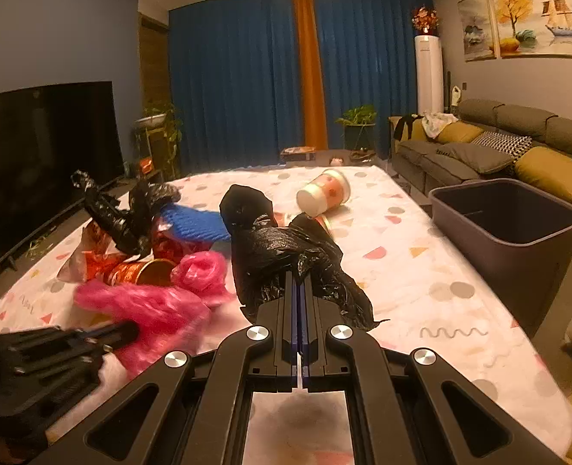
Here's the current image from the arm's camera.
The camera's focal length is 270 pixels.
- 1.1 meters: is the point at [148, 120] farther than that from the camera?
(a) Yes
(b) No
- (a) Yes
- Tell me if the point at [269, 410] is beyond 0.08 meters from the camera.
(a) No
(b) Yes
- (b) Yes
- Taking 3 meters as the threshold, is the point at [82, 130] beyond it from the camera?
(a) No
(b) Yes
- (a) No
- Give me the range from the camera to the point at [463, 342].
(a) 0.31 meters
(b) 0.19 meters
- (b) 0.19 meters
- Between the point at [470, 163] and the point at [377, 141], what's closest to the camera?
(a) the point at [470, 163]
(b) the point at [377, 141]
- (a) the point at [470, 163]
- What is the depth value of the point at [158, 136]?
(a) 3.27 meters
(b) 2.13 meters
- (b) 2.13 meters
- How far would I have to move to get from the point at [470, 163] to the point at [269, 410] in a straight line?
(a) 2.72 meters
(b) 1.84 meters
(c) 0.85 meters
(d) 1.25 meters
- (b) 1.84 meters
